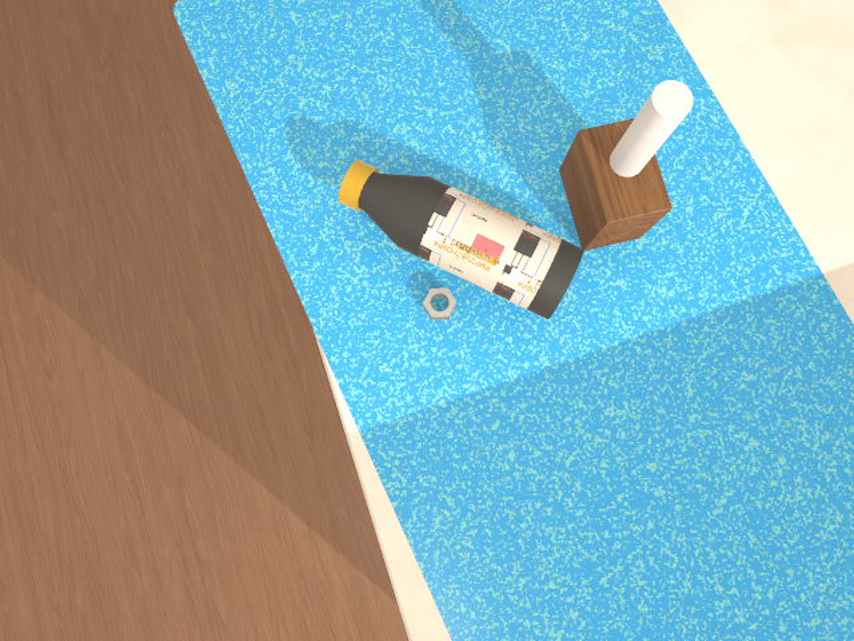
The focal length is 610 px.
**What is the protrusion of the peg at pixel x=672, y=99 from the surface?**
around 0.069 meters

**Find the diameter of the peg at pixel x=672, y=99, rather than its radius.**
around 0.020 meters

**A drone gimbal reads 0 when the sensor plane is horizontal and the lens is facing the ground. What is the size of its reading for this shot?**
around 10 deg

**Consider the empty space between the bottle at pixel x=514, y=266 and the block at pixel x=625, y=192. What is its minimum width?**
around 0.010 meters

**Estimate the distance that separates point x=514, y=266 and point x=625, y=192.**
around 0.079 meters

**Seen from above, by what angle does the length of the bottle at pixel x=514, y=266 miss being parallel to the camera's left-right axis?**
around 27 deg

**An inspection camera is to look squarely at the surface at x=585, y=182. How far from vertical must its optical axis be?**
around 90 deg

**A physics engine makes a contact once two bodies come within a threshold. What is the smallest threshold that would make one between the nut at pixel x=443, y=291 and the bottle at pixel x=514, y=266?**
around 0.010 meters

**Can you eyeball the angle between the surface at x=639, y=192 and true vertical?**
around 90 deg

